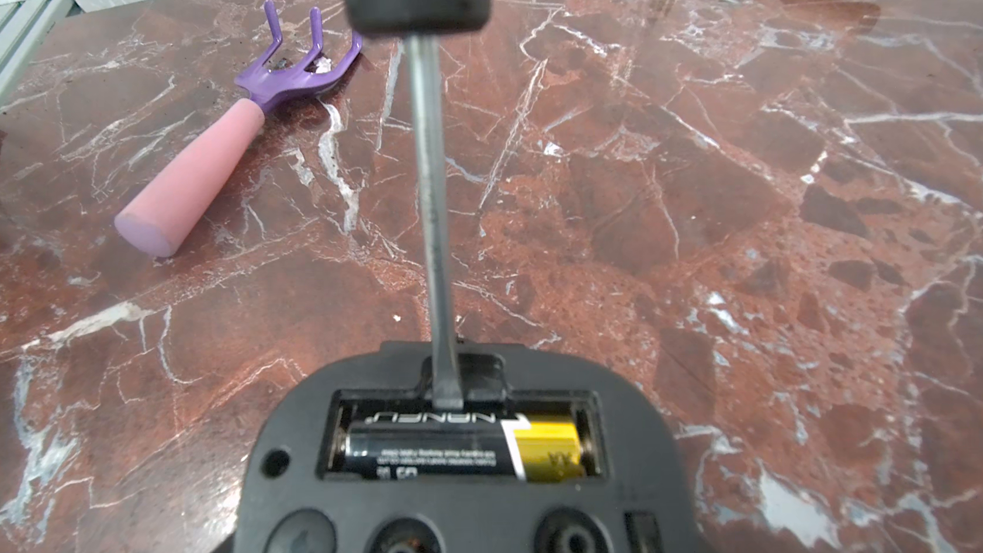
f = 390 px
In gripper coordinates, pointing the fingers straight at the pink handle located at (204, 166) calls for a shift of 5 inches left and 2 inches up.
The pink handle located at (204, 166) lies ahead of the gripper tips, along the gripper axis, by 6 inches.
